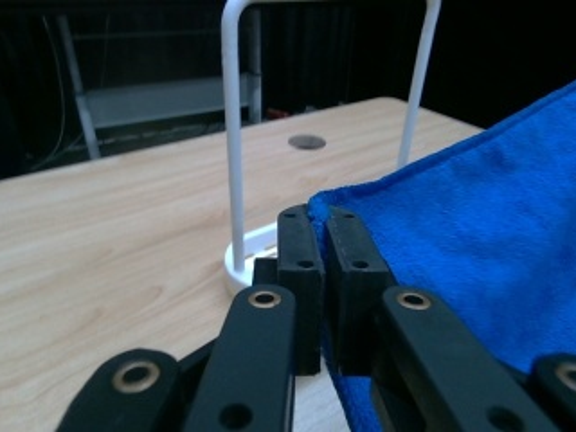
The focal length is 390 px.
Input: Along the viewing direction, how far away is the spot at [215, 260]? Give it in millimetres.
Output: 306 millimetres, roughly.
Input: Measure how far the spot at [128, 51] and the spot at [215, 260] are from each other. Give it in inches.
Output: approx 66.8 inches
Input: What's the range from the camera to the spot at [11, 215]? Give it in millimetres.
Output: 340 millimetres, roughly.
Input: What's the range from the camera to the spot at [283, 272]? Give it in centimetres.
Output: Somewhere near 7.8 centimetres.
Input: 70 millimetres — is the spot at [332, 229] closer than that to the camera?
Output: No
